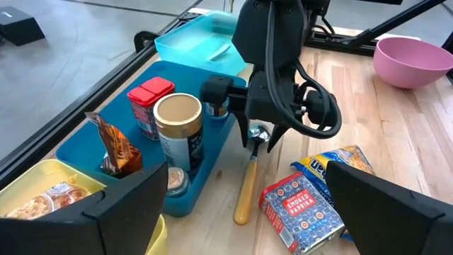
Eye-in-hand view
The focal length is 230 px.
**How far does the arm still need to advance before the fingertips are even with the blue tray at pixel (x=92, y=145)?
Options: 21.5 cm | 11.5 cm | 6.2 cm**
21.5 cm

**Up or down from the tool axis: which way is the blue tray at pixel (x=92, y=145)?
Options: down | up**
down

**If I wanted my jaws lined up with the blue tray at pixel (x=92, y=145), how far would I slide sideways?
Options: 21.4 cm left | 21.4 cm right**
21.4 cm left

